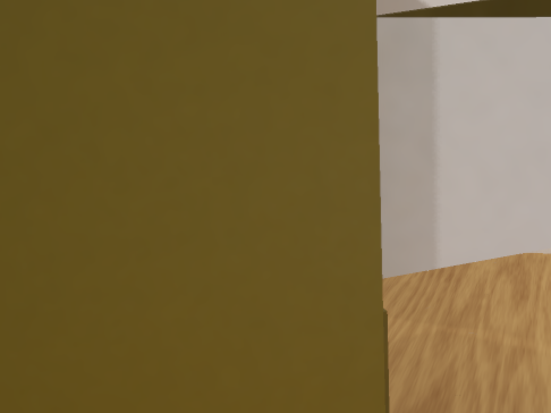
> Compute the depth of the point at (331,194) in camera coordinates.
[1] 11 in
[2] 5 in
[1]
> How much depth separates the point at (172,291) from the point at (404,5)?
[1] 28 in
[2] 178 in
[3] 96 in
[4] 52 in
[1]
> I want to know how far the point at (255,372) is from the camera.
[1] 11 in
[2] 16 in
[1]
> Is the point at (2,217) at less than 5 in from the camera?
[1] Yes
[2] No
[2]
> How far off is the point at (201,25) from whoever took this picture?
[1] 7 in
[2] 10 in
[2]
